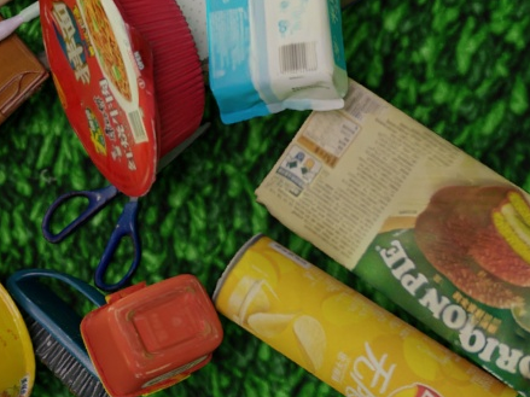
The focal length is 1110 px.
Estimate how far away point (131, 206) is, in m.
0.89
